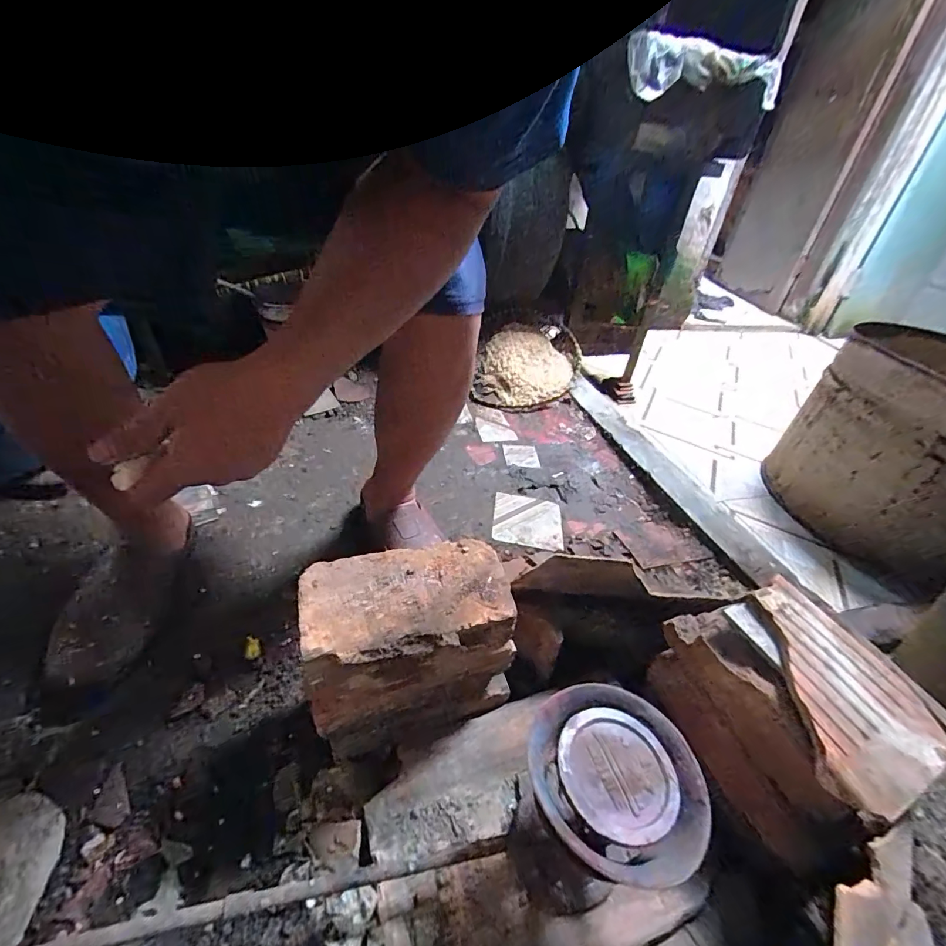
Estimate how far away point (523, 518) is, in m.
0.84
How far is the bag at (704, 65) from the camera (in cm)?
99.1
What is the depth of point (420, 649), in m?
0.41
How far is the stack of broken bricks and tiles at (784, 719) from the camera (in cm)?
42.9
